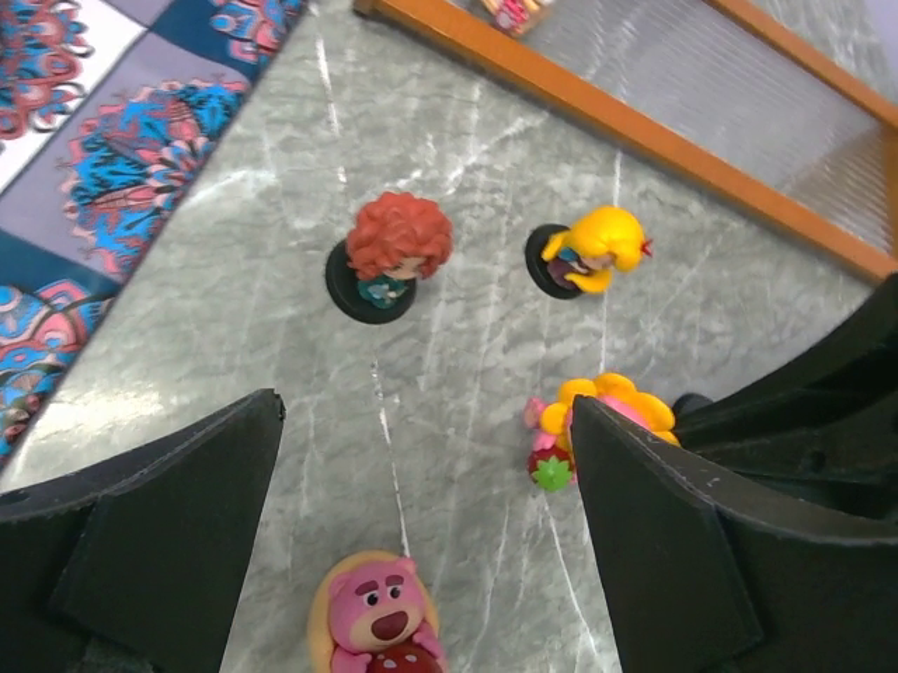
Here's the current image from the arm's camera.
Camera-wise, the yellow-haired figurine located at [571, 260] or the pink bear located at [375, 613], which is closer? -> the pink bear
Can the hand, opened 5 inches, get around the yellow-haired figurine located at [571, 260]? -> yes
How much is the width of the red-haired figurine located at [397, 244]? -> roughly 1.4 inches
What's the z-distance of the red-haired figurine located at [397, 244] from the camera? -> roughly 8.7 inches
